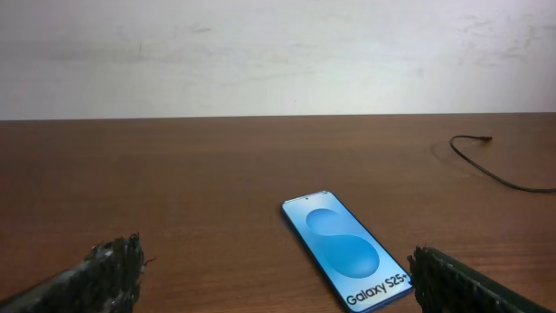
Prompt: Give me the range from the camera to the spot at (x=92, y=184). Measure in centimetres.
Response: 40.8 centimetres.

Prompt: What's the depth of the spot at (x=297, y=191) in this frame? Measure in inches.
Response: 16.1 inches.

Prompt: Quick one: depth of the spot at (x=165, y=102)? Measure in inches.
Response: 23.2 inches.

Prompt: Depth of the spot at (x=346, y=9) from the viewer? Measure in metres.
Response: 0.541 metres.

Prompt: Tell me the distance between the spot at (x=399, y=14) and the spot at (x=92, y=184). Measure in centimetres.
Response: 59.8 centimetres.

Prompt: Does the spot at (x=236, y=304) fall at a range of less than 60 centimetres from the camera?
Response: Yes.

